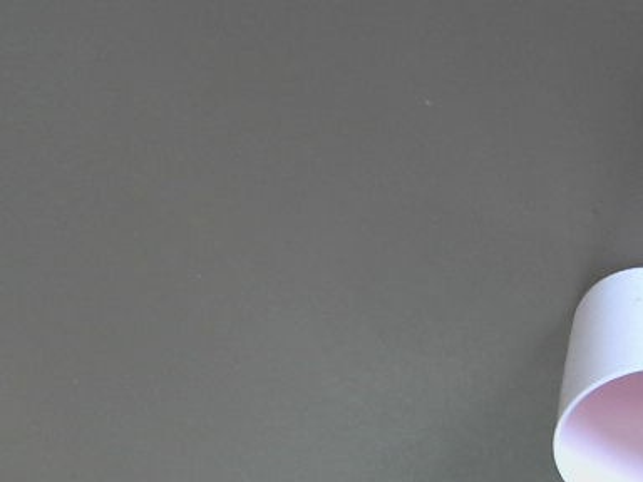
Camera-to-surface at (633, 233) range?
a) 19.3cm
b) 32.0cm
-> b
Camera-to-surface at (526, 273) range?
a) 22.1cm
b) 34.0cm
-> b
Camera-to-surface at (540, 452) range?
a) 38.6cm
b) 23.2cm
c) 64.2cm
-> a
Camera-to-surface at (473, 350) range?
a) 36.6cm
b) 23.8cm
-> a
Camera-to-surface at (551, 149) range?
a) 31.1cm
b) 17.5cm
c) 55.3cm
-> a
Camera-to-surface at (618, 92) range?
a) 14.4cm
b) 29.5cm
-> b
